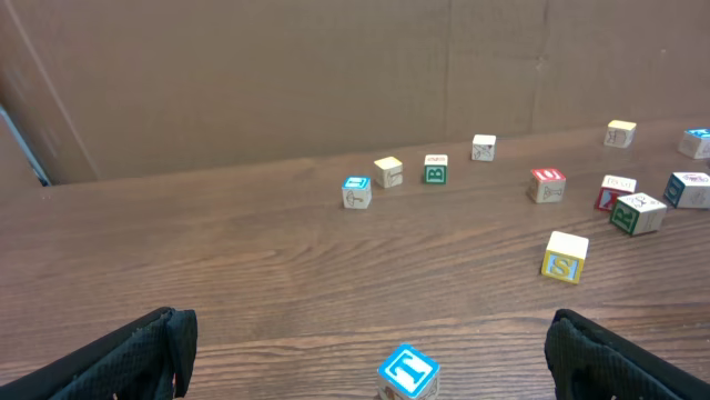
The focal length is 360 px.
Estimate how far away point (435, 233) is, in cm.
40.2
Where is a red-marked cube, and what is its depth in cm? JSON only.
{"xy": [614, 191], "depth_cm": 38.9}
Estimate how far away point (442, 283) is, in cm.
33.5
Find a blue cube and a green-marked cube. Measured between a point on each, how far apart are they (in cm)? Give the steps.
Blue cube: at (687, 190), depth ≈ 38.4 cm
Green-marked cube: at (632, 213), depth ≈ 35.8 cm
Offset in the image plane ≈ 8.3 cm
Depth offset = 38.4 − 35.8 = 2.6 cm
Total distance = √(offset in the image plane² + depth offset²) = √(8.3² + 2.6²) = 8.7 cm
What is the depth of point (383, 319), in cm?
30.6
